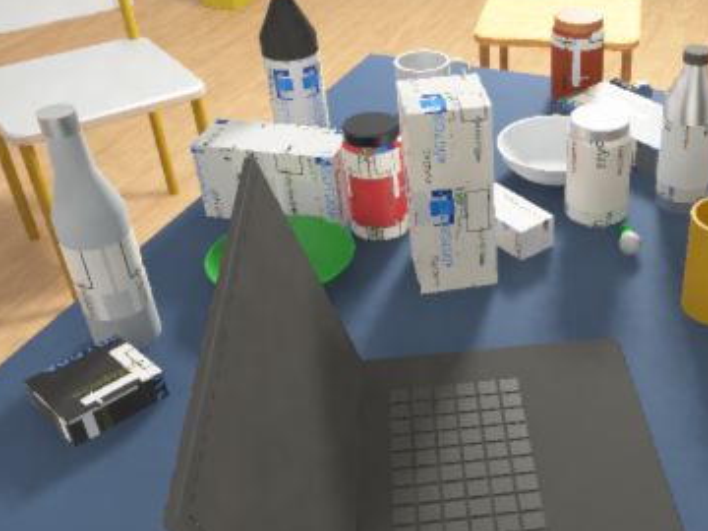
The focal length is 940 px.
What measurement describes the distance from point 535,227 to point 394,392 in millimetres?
266

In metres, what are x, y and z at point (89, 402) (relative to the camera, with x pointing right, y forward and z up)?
(-0.214, 0.833, -0.114)

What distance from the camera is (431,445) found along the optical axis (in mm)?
758

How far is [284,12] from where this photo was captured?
114.1 cm

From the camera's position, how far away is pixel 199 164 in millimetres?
1086

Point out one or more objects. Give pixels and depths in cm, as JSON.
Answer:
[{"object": "laptop", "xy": [431, 516], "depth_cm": 69.8}, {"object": "jar", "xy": [598, 166], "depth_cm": 97.2}]

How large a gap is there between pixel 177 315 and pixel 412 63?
52.1cm

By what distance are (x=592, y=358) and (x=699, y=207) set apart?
0.593 ft

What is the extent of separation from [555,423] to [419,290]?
0.25 m

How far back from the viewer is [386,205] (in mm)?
1012

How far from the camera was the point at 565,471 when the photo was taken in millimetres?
716

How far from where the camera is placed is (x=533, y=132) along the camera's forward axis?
1172 mm

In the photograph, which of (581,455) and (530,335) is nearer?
(581,455)

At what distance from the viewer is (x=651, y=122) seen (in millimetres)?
1133

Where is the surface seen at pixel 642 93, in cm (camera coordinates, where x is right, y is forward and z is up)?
(39.1, 124.3, 23.8)

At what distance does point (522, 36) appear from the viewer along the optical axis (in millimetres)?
2428
